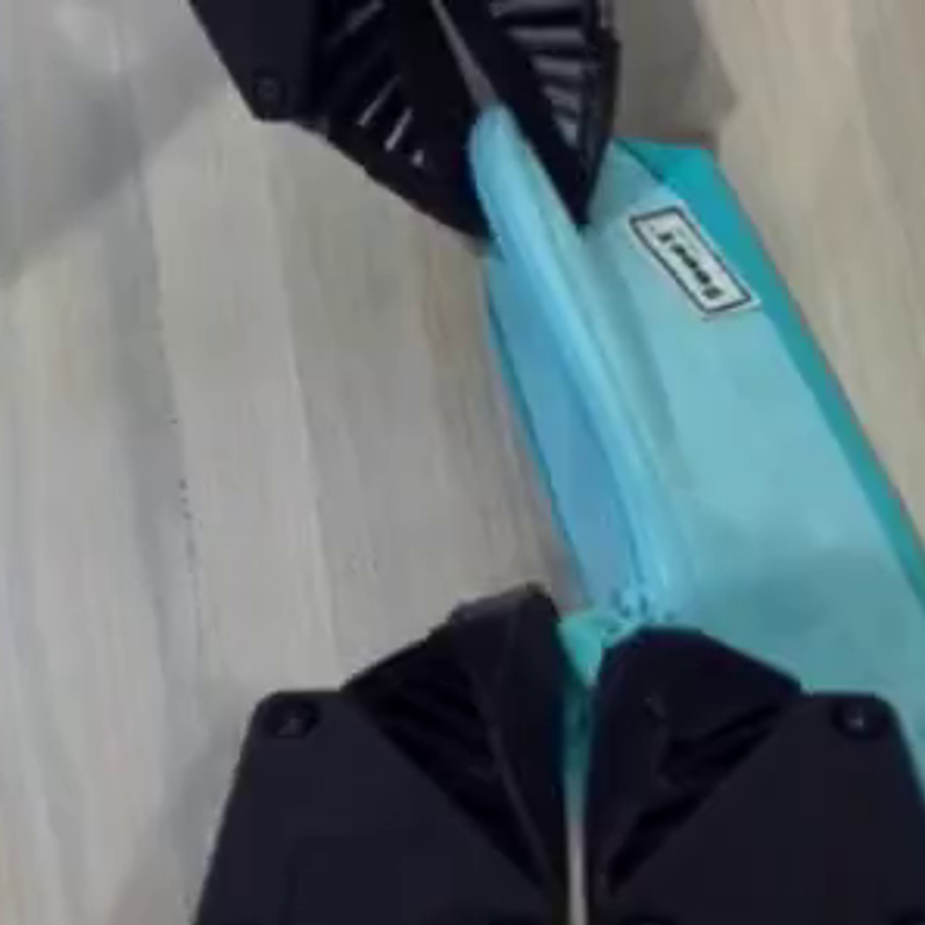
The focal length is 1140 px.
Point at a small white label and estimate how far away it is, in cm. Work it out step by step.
Position in the image: (680, 247)
Endpoints: (651, 213), (731, 309)
Apparent span = sqrt((731 - 651)**2 + (309 - 213)**2) = 125 px
True span ~ 3.1 cm
Distance from the camera = focal length * true span / apparent span = 1140 * 3.1 / 125 = 28.3 cm
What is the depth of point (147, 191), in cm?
37.5
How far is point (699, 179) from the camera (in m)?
0.300
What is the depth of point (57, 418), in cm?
38.4
